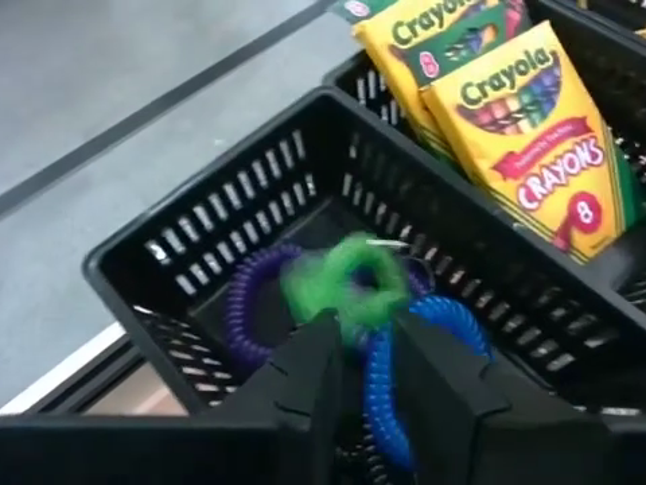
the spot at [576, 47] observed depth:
198 mm
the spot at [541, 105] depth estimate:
178 mm
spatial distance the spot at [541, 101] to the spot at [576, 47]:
45 mm
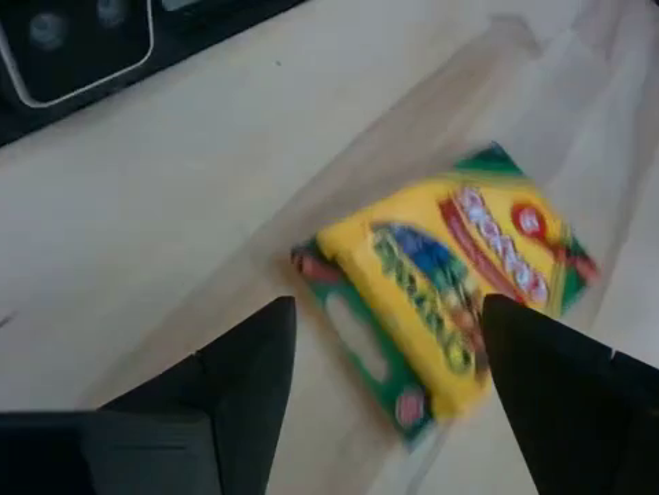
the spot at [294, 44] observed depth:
184 mm
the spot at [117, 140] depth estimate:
141 mm
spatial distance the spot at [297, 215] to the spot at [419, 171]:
57 mm
